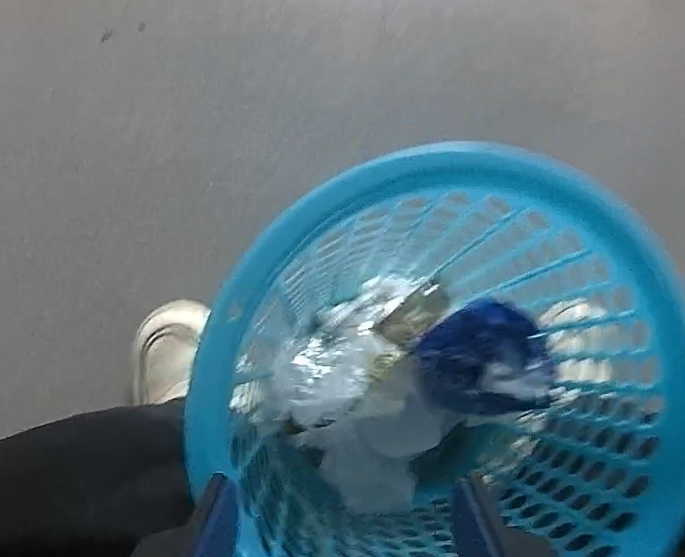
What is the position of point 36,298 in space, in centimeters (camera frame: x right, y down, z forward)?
(-28.1, 1.1, 44.9)

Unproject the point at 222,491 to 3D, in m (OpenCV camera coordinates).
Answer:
(-0.026, 0.046, 0.110)

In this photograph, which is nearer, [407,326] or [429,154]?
[429,154]

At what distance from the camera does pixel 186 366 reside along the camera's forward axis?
39.5 centimetres

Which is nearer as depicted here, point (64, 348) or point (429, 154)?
point (429, 154)

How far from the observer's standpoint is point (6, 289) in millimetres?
445

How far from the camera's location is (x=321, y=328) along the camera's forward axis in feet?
1.186

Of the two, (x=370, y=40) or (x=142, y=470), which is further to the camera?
(x=370, y=40)

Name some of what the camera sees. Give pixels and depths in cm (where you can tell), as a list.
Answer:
- clear plastic wrapper (328,372)
- grey floor (247,35): 50.7 cm
- pale shoe (165,345): 40.6 cm
- blue perforated wastebasket (446,407): 39.0 cm
- dark blue foil packet (477,354): 36.1 cm
- white tissue wad (374,470): 41.6 cm

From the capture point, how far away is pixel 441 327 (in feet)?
1.183

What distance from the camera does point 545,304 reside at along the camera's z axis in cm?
35.9

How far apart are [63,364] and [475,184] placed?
0.386m

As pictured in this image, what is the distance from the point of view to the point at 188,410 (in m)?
0.217

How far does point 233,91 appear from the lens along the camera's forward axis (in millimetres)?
498

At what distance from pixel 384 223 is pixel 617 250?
0.127 m

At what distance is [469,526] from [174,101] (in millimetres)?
484

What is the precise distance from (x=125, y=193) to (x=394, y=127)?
258mm

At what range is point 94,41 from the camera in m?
0.486
